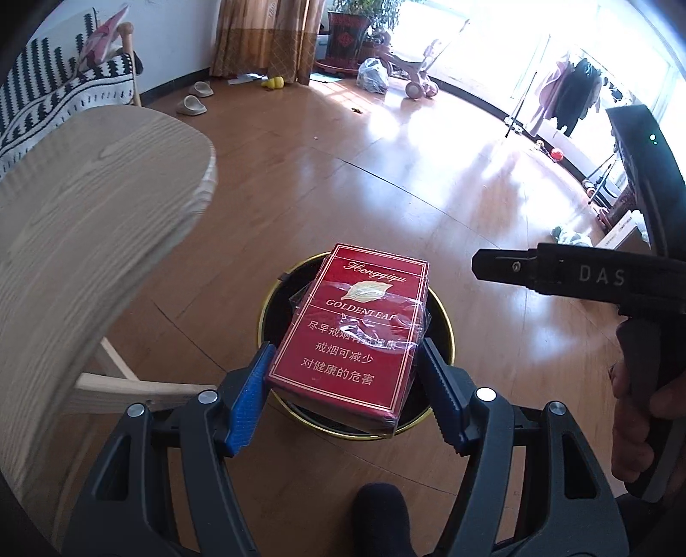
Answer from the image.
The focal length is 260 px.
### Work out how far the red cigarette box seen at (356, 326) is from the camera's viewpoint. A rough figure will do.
11 centimeters

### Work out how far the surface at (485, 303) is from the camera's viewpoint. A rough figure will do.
68 centimeters

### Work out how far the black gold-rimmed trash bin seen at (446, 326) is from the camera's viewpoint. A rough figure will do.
33 centimeters

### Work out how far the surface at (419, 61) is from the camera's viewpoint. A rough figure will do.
151 centimeters

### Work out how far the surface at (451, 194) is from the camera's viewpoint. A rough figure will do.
95 centimeters

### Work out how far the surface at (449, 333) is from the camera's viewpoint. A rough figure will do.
32 centimeters

